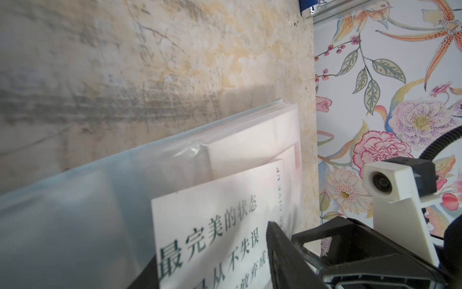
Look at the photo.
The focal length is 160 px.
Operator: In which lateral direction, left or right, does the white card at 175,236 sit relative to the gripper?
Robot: Left
